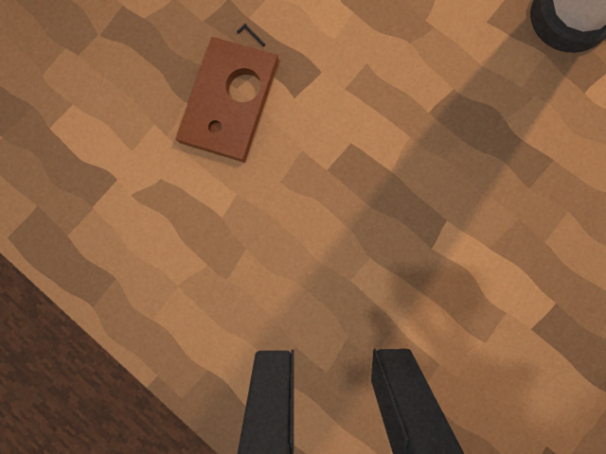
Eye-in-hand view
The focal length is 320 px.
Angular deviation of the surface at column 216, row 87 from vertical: 90°
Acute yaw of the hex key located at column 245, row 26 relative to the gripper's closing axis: 47°
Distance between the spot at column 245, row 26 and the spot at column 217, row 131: 5.1 inches
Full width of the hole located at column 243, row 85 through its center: 1.6 inches
